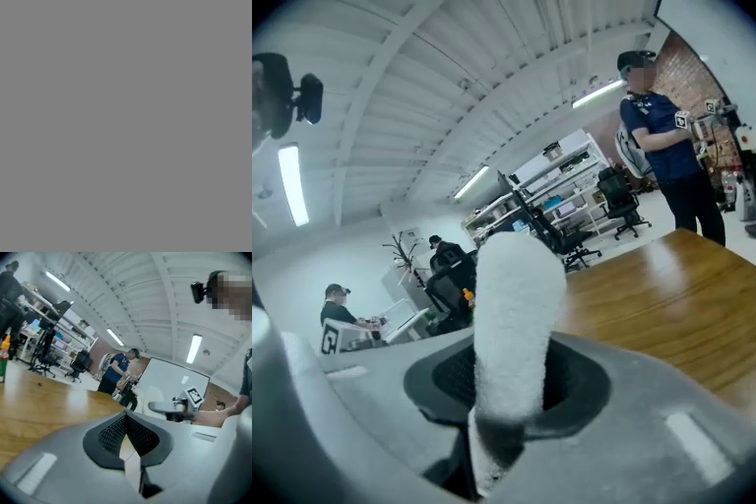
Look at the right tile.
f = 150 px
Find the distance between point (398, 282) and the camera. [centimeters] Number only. 193.3
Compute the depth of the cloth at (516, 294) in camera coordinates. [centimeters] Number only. 7.5
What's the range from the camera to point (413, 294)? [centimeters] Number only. 196.6
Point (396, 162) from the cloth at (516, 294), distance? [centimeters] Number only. 291.2
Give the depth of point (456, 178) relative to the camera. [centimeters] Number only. 349.5
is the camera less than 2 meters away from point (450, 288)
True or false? true
